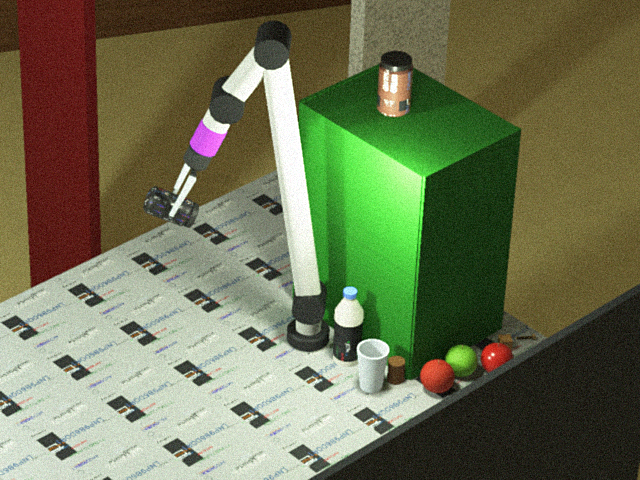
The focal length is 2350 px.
Question: Find the real distance, not the image one, between the cylinder at (395, 370) and point (417, 372).
Answer: 0.07m

Question: Find the real distance, not the image one, between the bottle at (347, 329) and the jar at (165, 204).
Answer: 0.50m

Question: Find the real distance, not the image one, between point (171, 362) and point (393, 209).
Answer: 0.65m

Question: Find the real distance, not the image one, between point (451, 321) and point (407, 280).
Answer: 0.21m

Question: Find the real distance, not the image one, between point (115, 420) and point (487, 247).
Answer: 0.93m

Question: Distance of the cylinder at (395, 370) from the lens?
Answer: 5.33m

Question: How far off is point (171, 362) from whoever took this picture?
Answer: 5.40m

